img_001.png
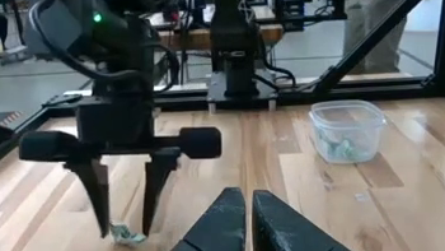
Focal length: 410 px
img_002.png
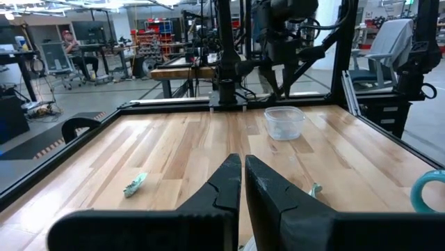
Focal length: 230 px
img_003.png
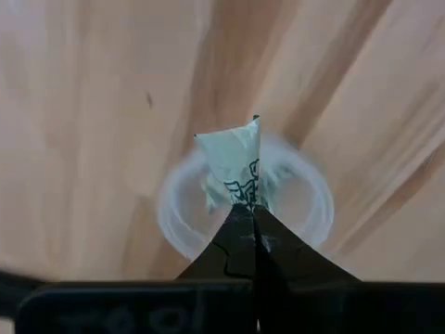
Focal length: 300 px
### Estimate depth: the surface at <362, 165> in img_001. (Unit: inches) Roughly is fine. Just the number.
20

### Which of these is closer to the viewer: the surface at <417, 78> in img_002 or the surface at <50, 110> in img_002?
surface at <417, 78> in img_002

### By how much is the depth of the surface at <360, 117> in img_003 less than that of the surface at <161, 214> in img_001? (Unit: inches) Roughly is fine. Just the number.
10

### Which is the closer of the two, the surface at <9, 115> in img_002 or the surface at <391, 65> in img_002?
surface at <391, 65> in img_002

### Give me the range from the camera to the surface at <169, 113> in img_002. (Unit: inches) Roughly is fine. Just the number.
30

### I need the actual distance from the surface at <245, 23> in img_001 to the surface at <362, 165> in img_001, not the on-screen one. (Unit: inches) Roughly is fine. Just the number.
12

